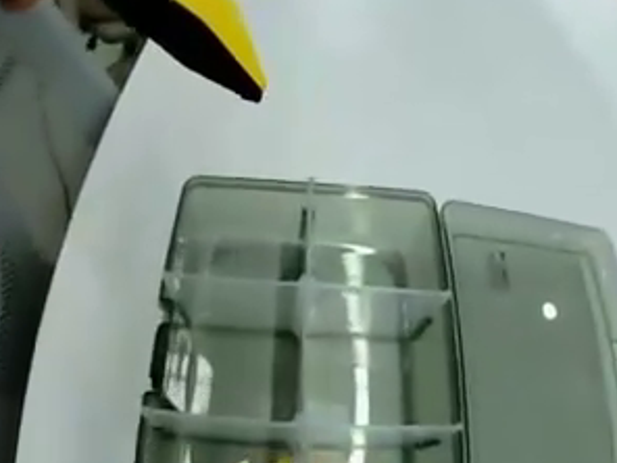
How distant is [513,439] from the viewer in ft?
0.512

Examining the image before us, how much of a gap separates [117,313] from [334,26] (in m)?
0.300

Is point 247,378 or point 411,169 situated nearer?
point 247,378

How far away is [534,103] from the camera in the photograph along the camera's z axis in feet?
1.082

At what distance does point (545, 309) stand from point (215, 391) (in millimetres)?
163

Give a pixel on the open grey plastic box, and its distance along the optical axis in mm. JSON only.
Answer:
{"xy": [159, 388], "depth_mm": 145}

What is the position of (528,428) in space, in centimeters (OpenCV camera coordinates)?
(9.5, 8.3, 15.9)

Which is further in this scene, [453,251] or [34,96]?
[34,96]

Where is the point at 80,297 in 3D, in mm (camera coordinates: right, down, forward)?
(-120, 33, 209)

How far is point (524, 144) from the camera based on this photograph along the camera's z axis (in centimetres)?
29.7

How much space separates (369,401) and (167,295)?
4.00 inches

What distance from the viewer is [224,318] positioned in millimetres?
204

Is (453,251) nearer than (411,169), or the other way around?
(453,251)

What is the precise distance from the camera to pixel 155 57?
32.7 cm

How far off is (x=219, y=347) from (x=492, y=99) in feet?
0.920

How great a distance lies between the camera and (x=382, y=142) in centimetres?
28.2

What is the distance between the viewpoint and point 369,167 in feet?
0.882

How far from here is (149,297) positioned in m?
0.212
